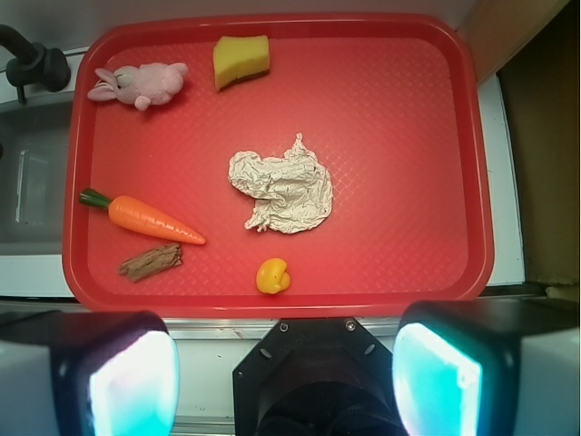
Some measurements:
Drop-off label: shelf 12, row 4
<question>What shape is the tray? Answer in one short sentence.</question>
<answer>The tray is a rectangle with rounded corners.</answer>
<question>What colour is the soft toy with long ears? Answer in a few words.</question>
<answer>Pale pink</answer>
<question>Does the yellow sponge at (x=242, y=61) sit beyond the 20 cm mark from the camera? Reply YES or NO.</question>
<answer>YES</answer>
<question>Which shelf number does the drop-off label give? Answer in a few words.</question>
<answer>Shelf 12</answer>
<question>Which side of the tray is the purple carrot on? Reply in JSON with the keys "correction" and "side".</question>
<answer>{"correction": "The carrot is orange, not purple.", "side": "left"}</answer>
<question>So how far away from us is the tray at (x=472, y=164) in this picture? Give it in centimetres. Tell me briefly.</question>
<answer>27.9 cm or so.</answer>
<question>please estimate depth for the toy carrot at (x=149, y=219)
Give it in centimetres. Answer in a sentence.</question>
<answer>The toy carrot at (x=149, y=219) sits about 28.1 cm away.</answer>
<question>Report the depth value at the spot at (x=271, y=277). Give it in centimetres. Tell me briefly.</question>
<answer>Approximately 26.4 cm.</answer>
